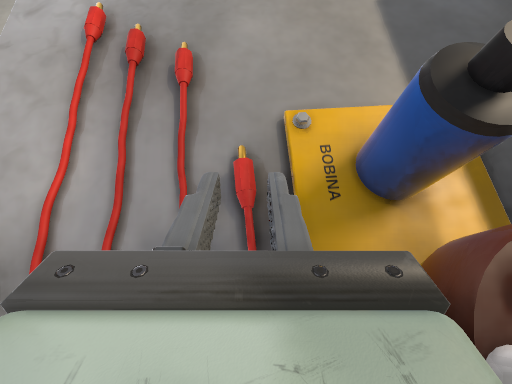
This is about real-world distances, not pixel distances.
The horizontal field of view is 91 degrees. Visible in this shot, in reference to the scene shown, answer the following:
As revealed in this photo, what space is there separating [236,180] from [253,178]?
0.53 inches

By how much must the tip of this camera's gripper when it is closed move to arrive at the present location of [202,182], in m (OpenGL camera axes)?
(-0.023, 0.001, 0.019)

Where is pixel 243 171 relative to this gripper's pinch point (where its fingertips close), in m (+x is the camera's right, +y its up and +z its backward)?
(-0.002, 0.012, -0.034)

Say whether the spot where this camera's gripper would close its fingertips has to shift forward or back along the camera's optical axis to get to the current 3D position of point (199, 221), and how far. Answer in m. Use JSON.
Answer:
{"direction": "back", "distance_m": 0.051}

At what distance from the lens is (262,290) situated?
64 mm

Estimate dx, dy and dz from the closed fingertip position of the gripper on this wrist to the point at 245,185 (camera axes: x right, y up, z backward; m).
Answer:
(0.000, 0.001, -0.029)

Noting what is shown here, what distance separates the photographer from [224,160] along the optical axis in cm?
21.9

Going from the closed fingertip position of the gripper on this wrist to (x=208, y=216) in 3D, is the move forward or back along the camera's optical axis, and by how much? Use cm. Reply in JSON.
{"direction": "back", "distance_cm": 4.5}

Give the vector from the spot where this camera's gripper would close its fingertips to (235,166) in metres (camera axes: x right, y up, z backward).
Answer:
(-0.009, 0.016, -0.039)

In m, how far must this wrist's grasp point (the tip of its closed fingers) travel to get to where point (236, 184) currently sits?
0.03

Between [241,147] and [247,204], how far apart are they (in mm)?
51

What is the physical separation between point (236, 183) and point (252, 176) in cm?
1.4

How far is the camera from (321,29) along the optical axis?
282 millimetres

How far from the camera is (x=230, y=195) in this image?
20.7cm

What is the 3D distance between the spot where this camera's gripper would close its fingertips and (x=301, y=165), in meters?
0.07

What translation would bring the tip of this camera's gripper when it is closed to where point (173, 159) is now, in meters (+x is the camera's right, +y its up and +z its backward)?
(-0.064, 0.024, -0.055)

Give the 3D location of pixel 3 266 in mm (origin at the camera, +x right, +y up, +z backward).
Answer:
(-187, -55, -185)

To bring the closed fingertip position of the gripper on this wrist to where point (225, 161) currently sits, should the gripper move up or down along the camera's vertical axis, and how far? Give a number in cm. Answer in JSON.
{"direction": "up", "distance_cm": 2.2}

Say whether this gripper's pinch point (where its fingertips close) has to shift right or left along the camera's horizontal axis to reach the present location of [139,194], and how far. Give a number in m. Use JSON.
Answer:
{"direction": "left", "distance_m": 0.088}

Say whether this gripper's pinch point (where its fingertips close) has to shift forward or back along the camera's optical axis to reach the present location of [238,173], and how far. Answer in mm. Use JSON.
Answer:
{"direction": "forward", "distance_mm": 34}
